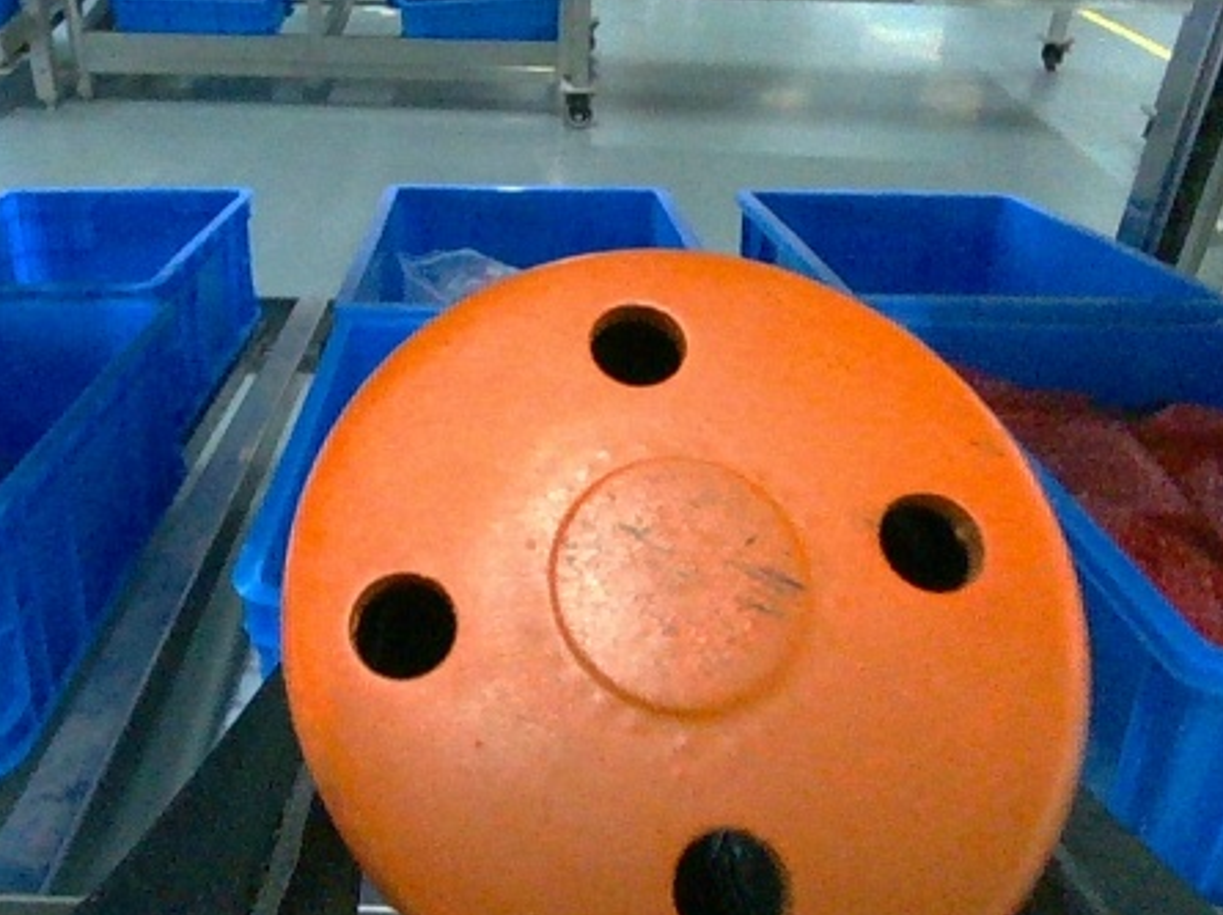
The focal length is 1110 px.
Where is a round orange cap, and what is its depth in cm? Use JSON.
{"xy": [680, 611], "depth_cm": 6.4}
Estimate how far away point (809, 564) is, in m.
0.07
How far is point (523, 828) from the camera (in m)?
0.06
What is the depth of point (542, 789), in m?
0.06
